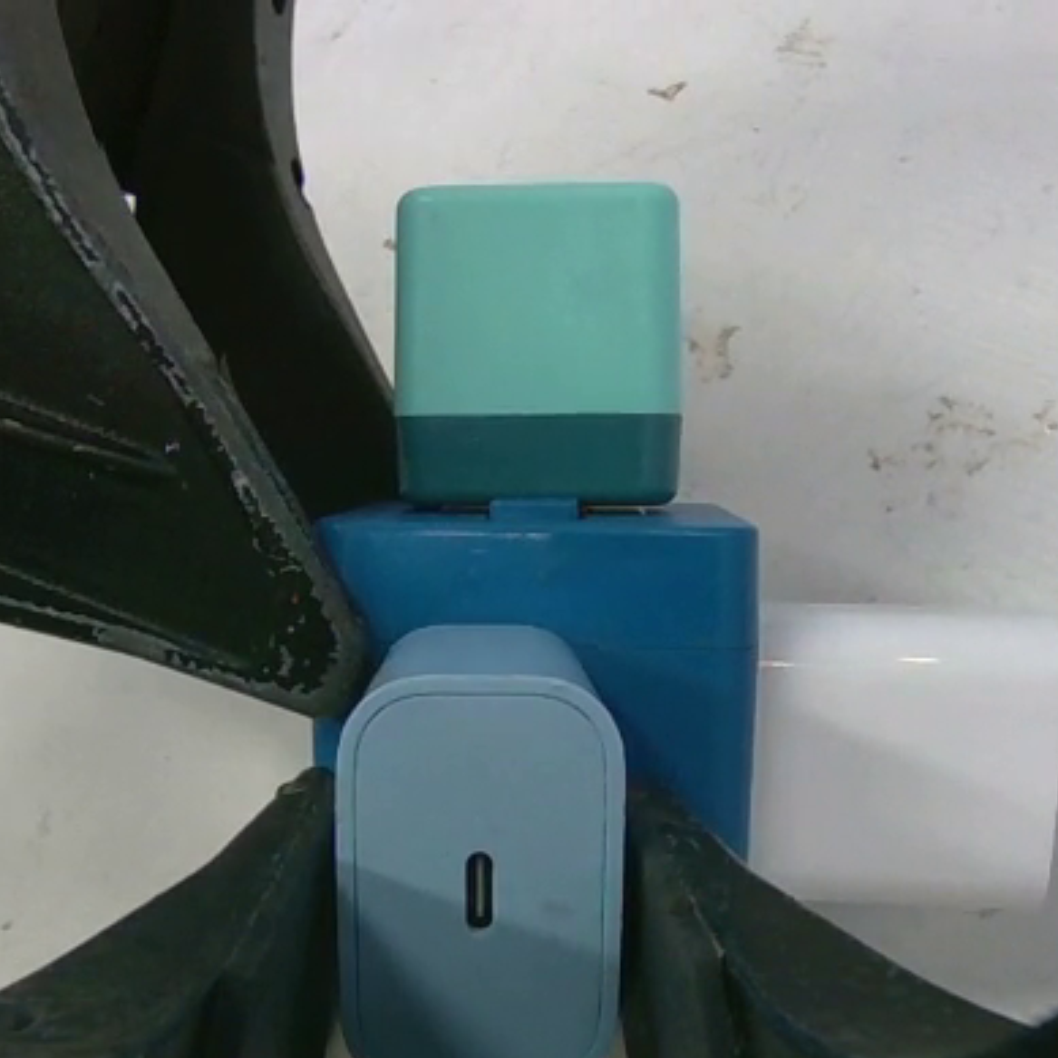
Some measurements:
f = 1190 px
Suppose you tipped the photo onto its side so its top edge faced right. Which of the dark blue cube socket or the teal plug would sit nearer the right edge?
the teal plug

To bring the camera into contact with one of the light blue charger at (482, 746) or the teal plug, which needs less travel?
the light blue charger

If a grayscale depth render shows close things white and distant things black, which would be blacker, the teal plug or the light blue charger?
the teal plug

